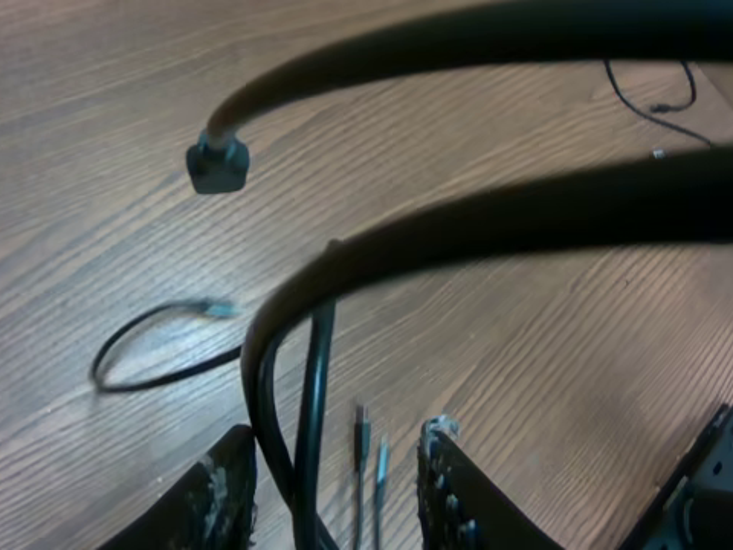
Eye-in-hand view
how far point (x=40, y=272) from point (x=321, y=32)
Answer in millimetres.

Just about 361 mm.

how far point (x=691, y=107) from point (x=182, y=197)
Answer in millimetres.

Just about 715 mm.

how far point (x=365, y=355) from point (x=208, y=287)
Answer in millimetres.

Just about 141 mm.

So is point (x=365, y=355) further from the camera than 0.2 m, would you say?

yes

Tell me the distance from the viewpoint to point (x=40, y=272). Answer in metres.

The camera is 0.349 m from point (x=40, y=272).

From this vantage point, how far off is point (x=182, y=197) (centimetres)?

Somewhere near 40.7 cm.

